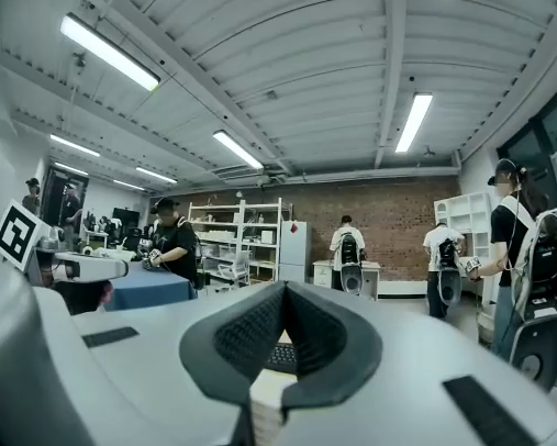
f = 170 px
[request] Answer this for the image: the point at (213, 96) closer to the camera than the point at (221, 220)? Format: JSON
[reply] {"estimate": true}
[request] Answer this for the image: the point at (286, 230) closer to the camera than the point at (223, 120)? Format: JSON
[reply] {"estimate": false}
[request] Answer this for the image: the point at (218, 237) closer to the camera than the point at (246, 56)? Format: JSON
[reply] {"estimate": false}
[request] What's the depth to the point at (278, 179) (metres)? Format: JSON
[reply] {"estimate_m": 3.87}
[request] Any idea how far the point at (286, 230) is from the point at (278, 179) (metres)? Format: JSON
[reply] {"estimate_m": 1.31}
